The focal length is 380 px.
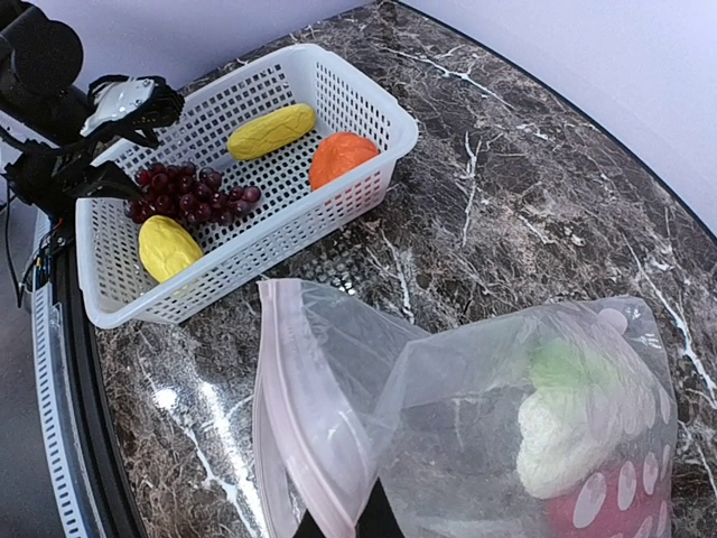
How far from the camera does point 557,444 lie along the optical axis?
0.222 m

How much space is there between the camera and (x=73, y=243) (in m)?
0.487

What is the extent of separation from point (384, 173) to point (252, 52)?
0.516 meters

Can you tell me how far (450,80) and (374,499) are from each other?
56.5cm

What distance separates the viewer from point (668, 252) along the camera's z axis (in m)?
0.324

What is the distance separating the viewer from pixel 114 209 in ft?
1.374

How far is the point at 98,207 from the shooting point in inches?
15.19

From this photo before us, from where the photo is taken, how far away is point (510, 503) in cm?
22.4

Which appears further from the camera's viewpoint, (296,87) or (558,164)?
(296,87)

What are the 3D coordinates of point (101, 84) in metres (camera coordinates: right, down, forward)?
(-0.232, -0.174, 0.281)

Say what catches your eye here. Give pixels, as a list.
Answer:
- zipper (267, 405)

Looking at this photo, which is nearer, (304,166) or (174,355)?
(174,355)

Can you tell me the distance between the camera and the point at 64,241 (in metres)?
0.487

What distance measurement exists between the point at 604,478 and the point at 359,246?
0.315 m

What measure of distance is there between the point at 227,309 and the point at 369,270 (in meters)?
0.152

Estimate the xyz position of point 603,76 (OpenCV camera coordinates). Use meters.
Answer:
(0.342, -0.258, 0.392)

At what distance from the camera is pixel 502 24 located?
1.644 ft

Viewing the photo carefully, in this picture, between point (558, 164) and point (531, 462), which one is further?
point (558, 164)
